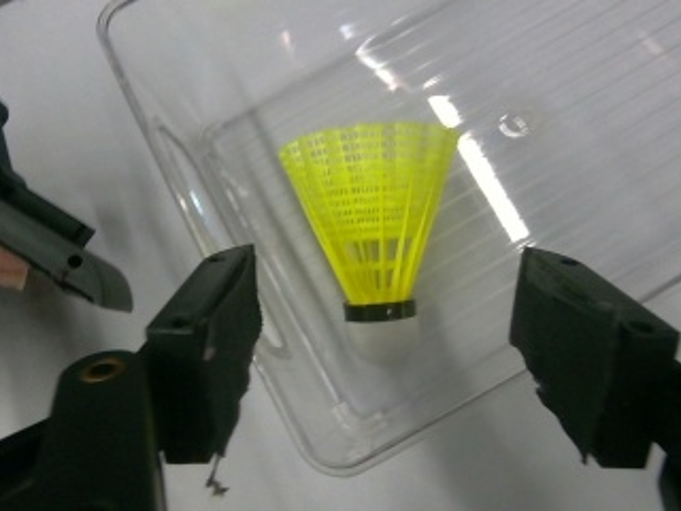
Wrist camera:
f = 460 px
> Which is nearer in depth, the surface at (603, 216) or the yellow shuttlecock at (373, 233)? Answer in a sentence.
Measured from the camera, the closer of the surface at (603, 216) and the yellow shuttlecock at (373, 233) is the yellow shuttlecock at (373, 233).
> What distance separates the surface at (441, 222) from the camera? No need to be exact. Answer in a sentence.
The surface at (441, 222) lies at roughly 0.19 metres from the camera.
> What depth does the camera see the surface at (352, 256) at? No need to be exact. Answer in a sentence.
The estimated depth of the surface at (352, 256) from the camera is 0.15 metres.
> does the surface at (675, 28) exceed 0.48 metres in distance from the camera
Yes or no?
no
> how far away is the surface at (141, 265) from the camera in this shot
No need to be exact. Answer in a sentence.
The surface at (141, 265) lies at roughly 0.20 metres from the camera.
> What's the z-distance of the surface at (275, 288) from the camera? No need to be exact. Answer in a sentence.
Along the camera's viewing axis, the surface at (275, 288) is 0.19 metres out.
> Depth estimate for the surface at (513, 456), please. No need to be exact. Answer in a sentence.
In this image, the depth of the surface at (513, 456) is roughly 0.17 metres.
